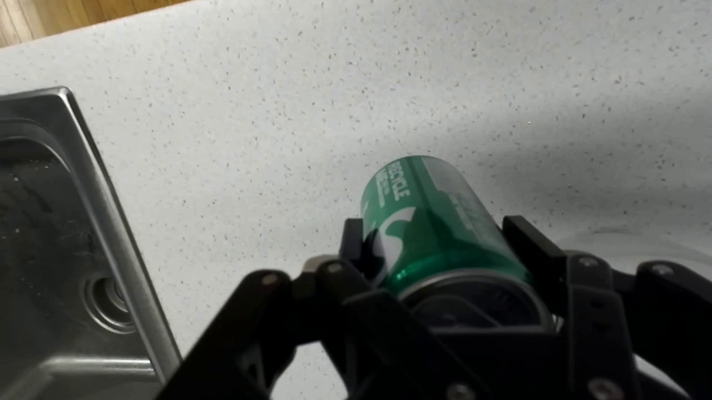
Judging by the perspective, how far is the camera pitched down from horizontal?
~66 deg
